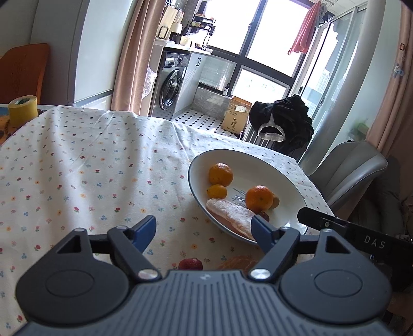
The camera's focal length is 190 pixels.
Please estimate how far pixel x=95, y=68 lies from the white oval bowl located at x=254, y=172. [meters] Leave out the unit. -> 0.930
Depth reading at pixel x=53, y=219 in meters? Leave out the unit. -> 0.170
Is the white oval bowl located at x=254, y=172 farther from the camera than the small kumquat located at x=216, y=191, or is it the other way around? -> white oval bowl
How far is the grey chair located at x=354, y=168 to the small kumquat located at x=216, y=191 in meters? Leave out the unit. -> 1.045
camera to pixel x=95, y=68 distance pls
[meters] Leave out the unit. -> 0.757
